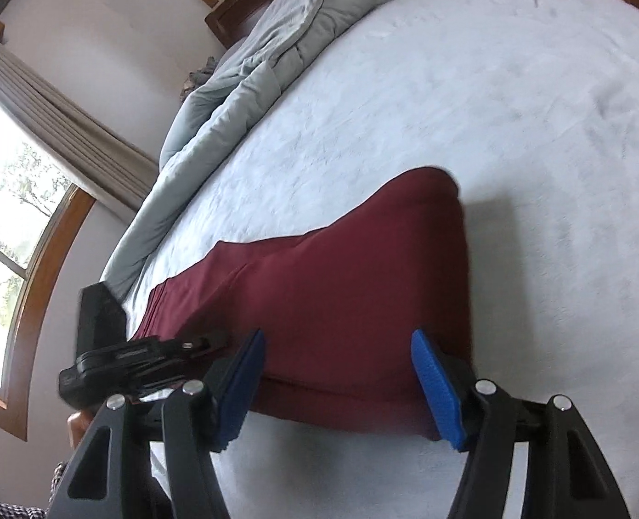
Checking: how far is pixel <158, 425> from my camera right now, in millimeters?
64 millimeters.
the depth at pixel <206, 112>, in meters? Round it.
0.86 meters.
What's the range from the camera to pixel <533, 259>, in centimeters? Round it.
13 centimeters.
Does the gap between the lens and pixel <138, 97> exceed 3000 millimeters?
No.
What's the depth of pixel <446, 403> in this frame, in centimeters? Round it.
7 centimeters.
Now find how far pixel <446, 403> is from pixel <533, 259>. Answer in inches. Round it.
4 inches.
